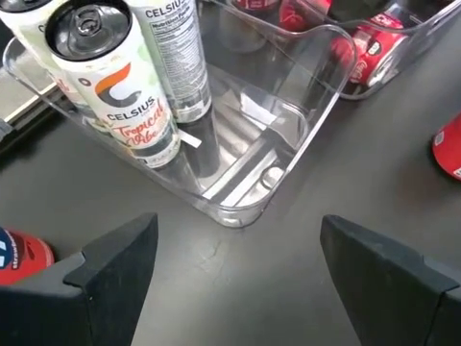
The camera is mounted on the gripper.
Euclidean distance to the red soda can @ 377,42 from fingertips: 25 centimeters
